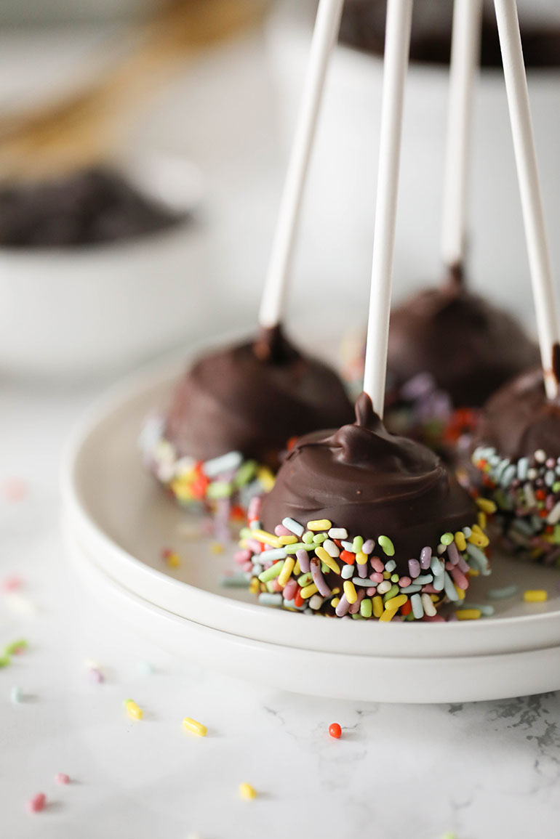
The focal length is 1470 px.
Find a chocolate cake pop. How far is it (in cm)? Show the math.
Pixel: (363, 527)
Edges: (242, 532), (484, 532)
Span in pixels = 484 - 242 = 242 px
Real span ~ 4.0 cm
Depth = focal length * real span / span in pixels = 1470 * 4.0 / 242 = 24.3 cm
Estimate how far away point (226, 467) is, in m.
0.280
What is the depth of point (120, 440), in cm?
31.5
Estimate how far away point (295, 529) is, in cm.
24.3
